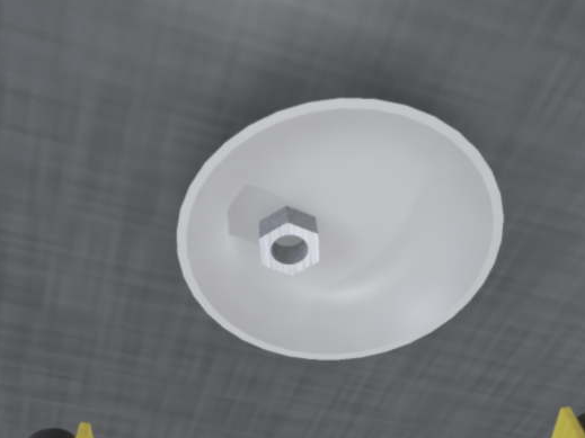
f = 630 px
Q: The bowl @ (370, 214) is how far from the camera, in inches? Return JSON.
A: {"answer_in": 8.4}
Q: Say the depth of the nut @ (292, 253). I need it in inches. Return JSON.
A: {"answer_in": 8.5}
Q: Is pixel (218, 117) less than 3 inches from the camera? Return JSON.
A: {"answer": false}
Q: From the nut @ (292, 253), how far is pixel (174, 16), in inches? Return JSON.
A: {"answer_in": 3.4}
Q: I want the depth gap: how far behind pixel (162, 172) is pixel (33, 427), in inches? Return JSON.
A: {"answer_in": 2.8}
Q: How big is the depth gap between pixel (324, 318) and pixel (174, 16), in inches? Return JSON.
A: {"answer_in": 2.2}
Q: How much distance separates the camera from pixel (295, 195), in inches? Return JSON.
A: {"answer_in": 8.2}
